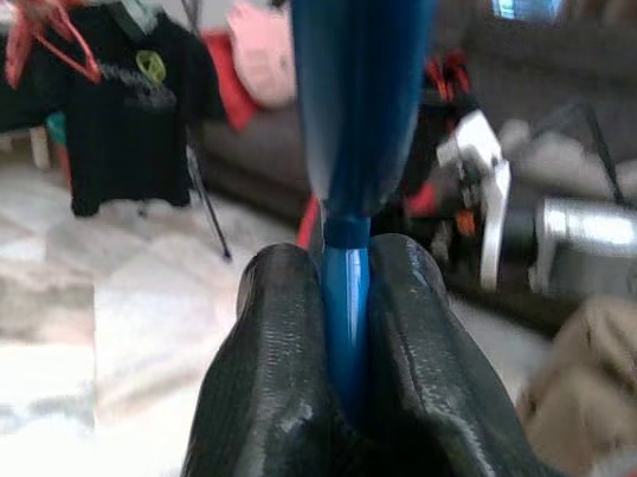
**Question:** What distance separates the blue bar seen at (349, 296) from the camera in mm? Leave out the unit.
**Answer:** 77

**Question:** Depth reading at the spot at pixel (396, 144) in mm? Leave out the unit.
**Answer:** 68

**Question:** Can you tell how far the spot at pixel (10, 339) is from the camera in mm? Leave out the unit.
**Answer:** 1121

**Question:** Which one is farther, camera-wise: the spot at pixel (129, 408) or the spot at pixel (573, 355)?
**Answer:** spot at pixel (129, 408)

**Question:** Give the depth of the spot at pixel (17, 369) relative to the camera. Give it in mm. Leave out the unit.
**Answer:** 1054

